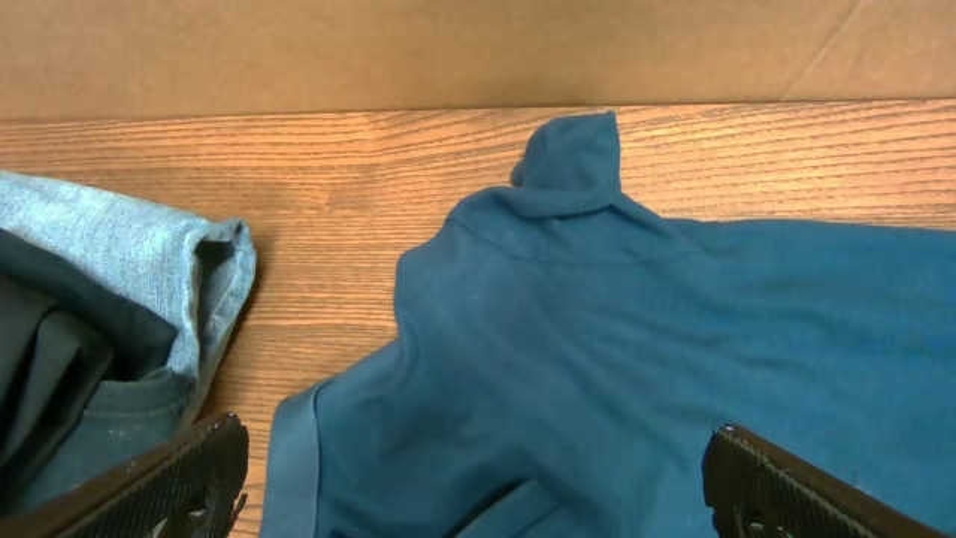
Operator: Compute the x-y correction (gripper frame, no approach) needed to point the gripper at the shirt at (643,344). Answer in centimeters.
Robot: right 9.9; down 9.8
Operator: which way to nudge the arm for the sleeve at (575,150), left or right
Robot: right
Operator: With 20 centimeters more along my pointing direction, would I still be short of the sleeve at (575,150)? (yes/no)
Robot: yes
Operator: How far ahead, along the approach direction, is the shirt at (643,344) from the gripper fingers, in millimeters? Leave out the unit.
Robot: 174
